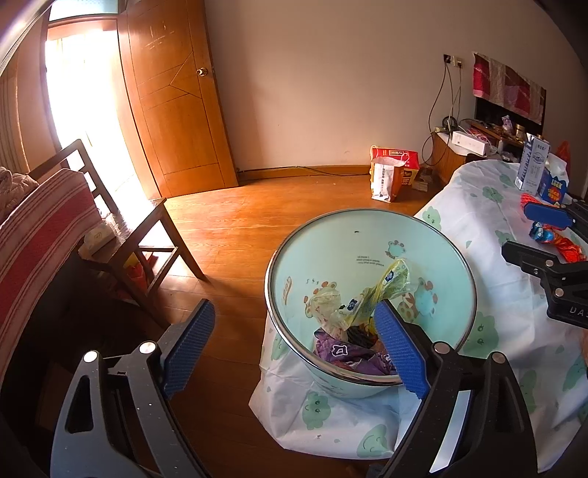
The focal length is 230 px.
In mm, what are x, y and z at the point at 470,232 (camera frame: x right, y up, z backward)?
(242, 13, -242)

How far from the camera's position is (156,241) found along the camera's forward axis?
4.209 ft

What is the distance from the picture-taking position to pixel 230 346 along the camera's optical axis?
791mm

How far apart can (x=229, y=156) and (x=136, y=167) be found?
3.212 ft

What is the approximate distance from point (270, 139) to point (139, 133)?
1.148 meters

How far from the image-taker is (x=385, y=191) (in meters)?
1.348

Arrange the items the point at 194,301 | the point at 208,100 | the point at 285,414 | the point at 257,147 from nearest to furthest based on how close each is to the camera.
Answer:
the point at 285,414, the point at 194,301, the point at 208,100, the point at 257,147

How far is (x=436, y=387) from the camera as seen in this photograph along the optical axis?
47mm

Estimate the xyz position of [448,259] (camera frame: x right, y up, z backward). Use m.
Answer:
(0.183, -0.021, -0.225)

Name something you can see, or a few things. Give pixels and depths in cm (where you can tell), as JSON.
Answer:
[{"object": "glossy purple wrapper", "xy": [346, 353], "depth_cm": 24.8}, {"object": "panelled wooden door", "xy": [176, 99], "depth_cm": 126.9}, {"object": "floor", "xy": [257, 221], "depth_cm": 138.6}, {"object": "yellowish translucent plastic bag", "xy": [379, 291], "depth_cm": 29.5}, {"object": "round trash bin", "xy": [371, 265], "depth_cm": 33.9}, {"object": "crinkled red-and-blue foil wrapper", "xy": [555, 239]}]

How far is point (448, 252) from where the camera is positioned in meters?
0.225

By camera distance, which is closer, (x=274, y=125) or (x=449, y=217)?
(x=449, y=217)

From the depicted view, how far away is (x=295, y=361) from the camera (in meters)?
0.356

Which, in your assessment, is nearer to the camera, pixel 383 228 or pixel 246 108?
pixel 383 228

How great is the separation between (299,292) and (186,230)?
134.0 centimetres

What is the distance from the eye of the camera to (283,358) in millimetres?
367

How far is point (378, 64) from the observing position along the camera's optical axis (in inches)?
44.52

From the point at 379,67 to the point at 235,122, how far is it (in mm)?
1149
